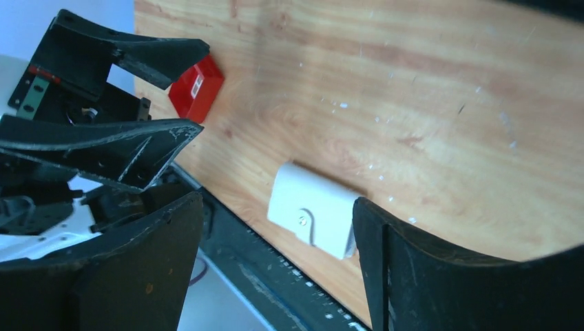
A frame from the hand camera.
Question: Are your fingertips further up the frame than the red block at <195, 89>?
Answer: No.

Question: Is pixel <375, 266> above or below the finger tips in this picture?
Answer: Pixel <375, 266> appears below the finger tips in the picture.

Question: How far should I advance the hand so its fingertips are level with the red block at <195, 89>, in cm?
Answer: It's 28.6cm.

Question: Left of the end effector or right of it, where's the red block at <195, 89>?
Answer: From what I can see, left.

